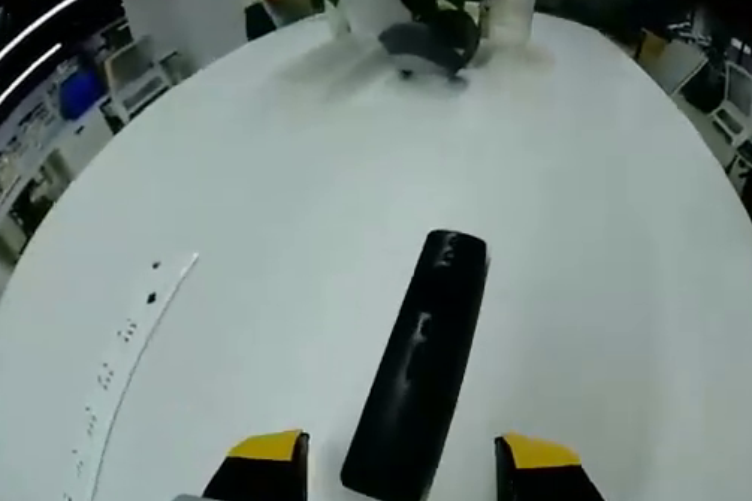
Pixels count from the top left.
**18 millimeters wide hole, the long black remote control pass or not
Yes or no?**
no

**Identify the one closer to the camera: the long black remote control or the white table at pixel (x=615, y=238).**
the long black remote control

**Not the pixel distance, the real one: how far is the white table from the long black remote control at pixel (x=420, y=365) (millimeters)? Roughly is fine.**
175 millimeters

